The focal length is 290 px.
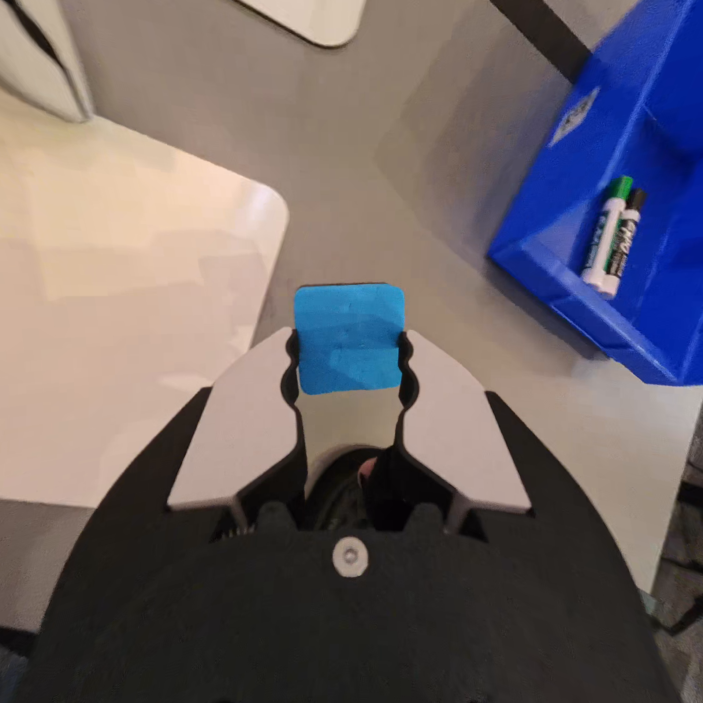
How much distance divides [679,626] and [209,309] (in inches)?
93.66

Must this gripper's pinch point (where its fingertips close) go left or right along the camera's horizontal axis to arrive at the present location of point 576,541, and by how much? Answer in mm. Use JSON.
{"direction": "right", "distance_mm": 44}

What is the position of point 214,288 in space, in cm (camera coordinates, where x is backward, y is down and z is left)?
(-19.8, -4.2, 9.2)

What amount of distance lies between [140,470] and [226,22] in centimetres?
29.1

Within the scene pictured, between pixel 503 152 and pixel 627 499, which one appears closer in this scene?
pixel 503 152

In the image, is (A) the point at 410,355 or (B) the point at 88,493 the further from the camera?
(B) the point at 88,493

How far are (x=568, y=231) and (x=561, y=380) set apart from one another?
0.145m

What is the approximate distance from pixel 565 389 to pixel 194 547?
0.330 meters

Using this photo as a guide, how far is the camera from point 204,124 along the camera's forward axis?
19.8 centimetres

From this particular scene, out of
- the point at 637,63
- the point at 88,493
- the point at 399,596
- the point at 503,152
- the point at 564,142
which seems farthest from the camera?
the point at 503,152

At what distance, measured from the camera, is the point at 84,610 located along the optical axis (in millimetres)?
46

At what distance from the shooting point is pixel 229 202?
20.1cm

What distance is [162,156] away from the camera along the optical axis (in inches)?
7.50

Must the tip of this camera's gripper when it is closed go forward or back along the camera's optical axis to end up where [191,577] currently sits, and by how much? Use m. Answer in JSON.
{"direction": "back", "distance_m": 0.098}

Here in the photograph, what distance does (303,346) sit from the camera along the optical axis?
134mm

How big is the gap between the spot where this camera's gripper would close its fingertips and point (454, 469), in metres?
0.087

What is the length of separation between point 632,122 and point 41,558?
1.366ft

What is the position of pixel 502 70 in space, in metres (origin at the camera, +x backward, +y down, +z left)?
(-0.270, -0.257, -0.138)

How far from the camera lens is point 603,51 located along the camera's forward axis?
26.4 cm

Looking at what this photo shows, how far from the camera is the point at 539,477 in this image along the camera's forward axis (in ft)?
0.221

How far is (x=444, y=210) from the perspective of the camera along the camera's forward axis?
25.0 cm

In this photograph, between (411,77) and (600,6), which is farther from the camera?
(600,6)

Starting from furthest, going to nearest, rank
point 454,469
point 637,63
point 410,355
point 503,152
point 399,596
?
point 503,152
point 637,63
point 410,355
point 454,469
point 399,596

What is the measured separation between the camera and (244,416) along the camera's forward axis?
0.081m

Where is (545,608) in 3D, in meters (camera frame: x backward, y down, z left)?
(-0.045, 0.039, -0.029)

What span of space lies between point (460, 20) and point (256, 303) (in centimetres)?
30.7

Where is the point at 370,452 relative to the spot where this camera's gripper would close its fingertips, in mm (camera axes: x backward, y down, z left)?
(-76, 84, -15)
